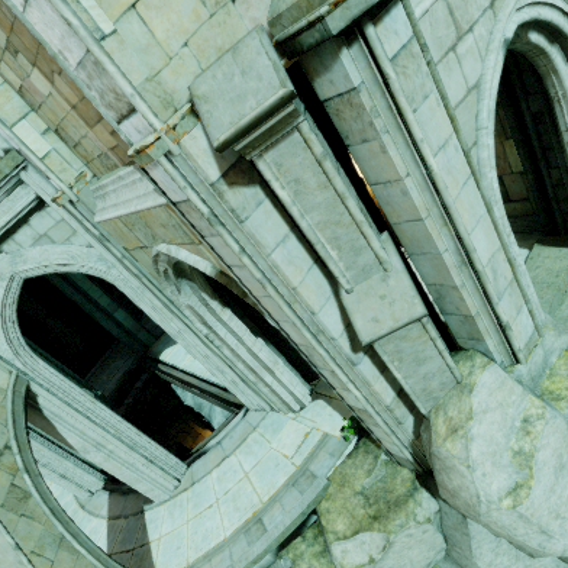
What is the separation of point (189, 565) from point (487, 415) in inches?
271

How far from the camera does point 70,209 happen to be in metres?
8.12

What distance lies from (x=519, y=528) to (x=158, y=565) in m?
7.51

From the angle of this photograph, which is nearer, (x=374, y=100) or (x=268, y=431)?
(x=374, y=100)

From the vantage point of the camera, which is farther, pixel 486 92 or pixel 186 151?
pixel 486 92

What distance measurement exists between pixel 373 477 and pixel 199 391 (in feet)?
24.8

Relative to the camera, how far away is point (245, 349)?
9.49 meters

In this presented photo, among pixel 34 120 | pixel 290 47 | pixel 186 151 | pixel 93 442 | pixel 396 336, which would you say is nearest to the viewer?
pixel 290 47

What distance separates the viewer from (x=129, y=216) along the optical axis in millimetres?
7017

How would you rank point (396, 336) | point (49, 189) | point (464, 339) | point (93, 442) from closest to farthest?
point (396, 336), point (464, 339), point (49, 189), point (93, 442)

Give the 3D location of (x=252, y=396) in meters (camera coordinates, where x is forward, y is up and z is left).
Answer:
(10.65, -2.70, 0.72)

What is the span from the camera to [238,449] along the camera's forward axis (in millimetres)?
10539

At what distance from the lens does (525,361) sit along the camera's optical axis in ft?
19.2

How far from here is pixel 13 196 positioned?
8.18m

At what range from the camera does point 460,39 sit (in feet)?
16.8

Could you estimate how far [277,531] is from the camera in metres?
7.99

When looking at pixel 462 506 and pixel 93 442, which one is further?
pixel 93 442

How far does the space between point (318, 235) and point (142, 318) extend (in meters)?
17.9

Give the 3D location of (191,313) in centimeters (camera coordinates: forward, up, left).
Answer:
(897, -64, 175)

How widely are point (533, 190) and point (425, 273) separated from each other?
16.5 ft

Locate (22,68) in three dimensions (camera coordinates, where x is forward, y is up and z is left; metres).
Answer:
(6.85, 2.77, 3.47)

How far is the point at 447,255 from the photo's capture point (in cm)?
511

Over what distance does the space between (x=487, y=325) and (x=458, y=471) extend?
1.88 m
